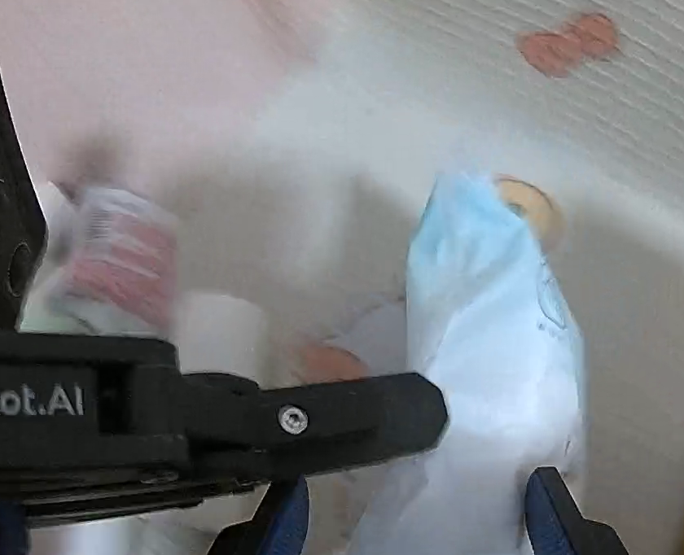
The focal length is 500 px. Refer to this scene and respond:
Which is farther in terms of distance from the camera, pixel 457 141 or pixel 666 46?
pixel 457 141

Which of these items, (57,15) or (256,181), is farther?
(256,181)

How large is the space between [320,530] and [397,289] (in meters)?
0.142

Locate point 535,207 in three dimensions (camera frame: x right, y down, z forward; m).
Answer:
(0.126, -0.049, 0.313)

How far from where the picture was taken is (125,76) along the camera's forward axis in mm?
261

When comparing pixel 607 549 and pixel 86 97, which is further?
pixel 86 97

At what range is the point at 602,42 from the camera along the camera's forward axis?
0.711 ft

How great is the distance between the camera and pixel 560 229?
0.988 ft

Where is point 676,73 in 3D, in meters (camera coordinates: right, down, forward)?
(0.179, -0.123, 0.218)

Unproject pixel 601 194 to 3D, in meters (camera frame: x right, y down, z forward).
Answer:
(0.175, -0.062, 0.308)

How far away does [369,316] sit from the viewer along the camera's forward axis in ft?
0.924

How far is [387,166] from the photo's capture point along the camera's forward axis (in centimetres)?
31.5

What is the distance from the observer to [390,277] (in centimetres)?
29.4

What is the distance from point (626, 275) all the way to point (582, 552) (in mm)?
247

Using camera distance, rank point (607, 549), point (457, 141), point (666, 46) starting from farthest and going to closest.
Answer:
point (457, 141)
point (666, 46)
point (607, 549)

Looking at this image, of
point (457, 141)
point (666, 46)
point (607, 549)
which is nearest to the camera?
point (607, 549)

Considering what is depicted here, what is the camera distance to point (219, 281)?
291 mm

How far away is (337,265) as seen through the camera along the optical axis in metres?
0.299

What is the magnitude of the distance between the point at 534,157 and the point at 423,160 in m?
0.071

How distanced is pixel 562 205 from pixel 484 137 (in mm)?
75

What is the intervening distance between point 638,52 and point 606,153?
3.14 inches

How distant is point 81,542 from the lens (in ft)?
0.669

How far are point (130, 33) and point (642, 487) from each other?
0.363 meters
